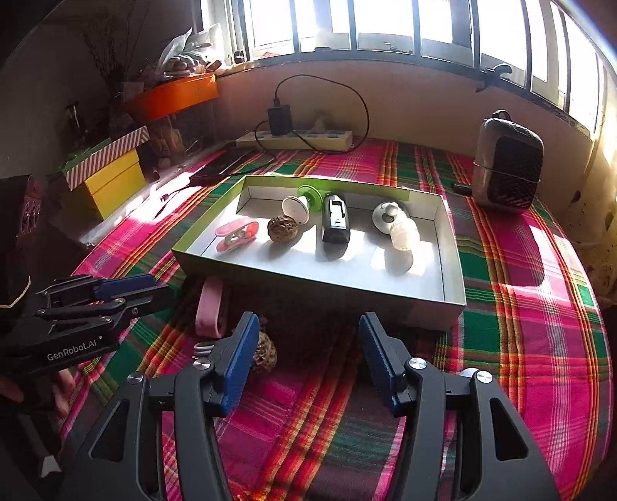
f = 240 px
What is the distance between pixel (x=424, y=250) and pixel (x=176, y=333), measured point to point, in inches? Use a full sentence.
Pixel (x=176, y=333) lies at a distance from pixel (x=424, y=250) of about 9.5 in.
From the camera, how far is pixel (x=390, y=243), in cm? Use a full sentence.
The range from the camera to pixel (x=390, y=243) is 22.5 cm.
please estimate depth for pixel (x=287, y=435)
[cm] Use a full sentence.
The range from the camera to pixel (x=287, y=435) is 11.5 cm.
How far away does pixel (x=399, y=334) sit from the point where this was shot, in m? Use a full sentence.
Measured from the camera, pixel (x=399, y=334) is 0.157 m away.
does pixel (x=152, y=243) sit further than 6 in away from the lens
yes
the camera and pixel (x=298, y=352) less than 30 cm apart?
yes
